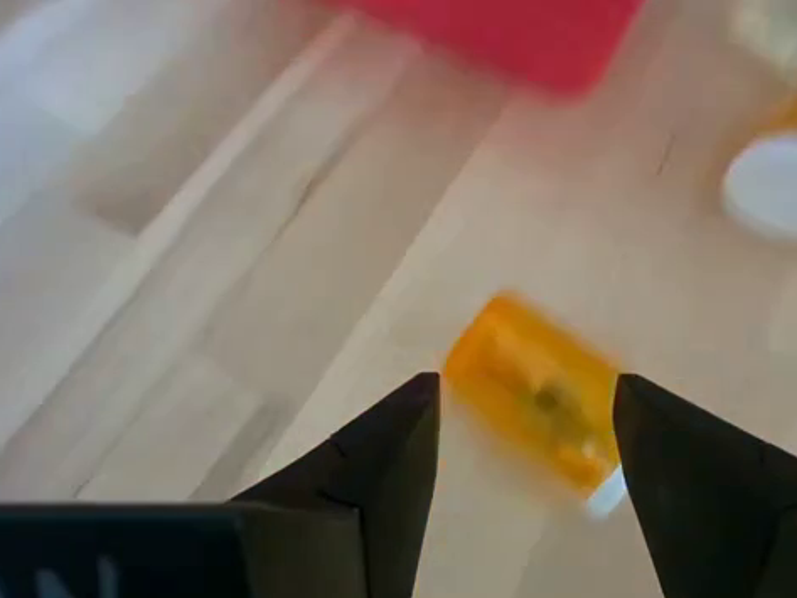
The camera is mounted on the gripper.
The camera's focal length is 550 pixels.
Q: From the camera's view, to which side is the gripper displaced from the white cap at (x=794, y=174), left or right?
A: left
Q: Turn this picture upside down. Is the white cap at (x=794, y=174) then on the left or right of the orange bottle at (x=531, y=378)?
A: left
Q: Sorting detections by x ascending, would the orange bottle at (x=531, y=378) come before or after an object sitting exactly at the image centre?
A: after
